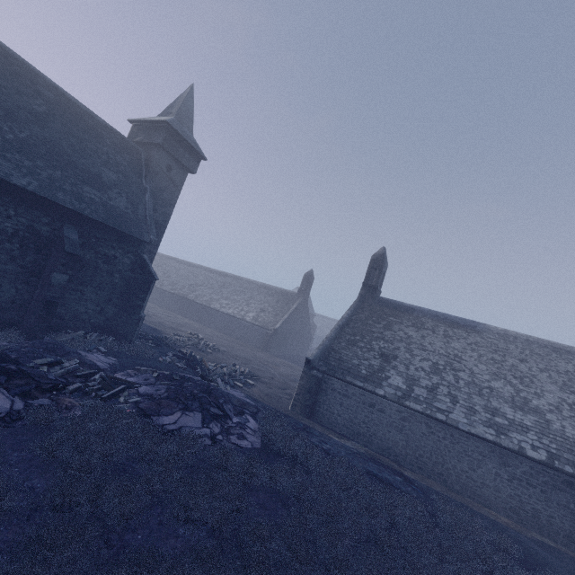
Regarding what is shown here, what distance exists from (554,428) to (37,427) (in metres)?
20.6

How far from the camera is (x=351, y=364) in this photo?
1748 centimetres

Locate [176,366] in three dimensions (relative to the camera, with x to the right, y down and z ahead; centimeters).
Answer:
(-700, 496, 1812)

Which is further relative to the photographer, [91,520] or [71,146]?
[71,146]

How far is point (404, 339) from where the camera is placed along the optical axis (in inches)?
749

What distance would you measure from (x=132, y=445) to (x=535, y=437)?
16.8 m

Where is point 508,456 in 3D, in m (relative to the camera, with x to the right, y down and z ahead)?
(10.01, 7.65, 12.99)

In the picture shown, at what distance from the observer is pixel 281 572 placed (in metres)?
5.84

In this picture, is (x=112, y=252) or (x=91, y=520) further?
(x=112, y=252)

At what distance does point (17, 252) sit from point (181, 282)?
35.7 metres

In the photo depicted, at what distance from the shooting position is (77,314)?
54.1 feet

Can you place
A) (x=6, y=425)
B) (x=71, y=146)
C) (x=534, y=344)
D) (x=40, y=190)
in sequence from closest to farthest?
(x=6, y=425)
(x=40, y=190)
(x=71, y=146)
(x=534, y=344)

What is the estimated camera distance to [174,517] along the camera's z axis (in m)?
6.57

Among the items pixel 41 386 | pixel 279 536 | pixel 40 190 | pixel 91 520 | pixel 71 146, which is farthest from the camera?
pixel 71 146

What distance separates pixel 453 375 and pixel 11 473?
1856 cm

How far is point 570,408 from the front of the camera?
47.1ft

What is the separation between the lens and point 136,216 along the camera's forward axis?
61.3 feet

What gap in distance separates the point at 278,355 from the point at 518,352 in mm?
25878

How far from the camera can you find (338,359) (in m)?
17.8

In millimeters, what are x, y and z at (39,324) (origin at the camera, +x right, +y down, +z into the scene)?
(-12067, 1818, 14016)

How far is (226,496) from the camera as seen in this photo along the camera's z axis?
24.7 feet

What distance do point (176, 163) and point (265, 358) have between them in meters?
21.2
